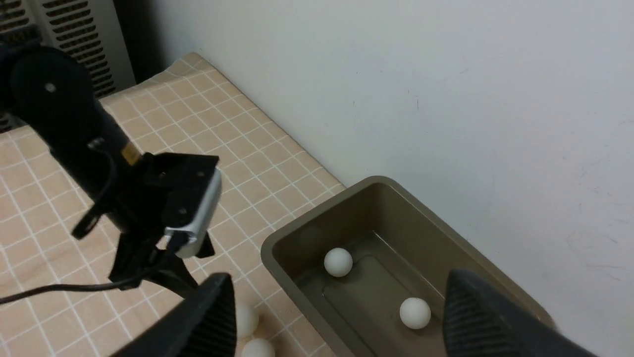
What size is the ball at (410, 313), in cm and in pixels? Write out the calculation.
True size: about 4.0 cm
Edges: (399, 313), (431, 313)
Size in the image = 431 - 399 = 32 px
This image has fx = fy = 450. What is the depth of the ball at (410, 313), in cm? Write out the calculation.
Distance = focal length * true size / size in the image = 450 * 4.0 / 32 = 56.2 cm
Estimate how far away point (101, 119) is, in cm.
35.6
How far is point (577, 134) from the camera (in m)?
0.41
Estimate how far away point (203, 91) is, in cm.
88.2
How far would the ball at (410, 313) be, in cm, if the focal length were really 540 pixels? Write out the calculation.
Distance = focal length * true size / size in the image = 540 * 4.0 / 32 = 67.5 cm
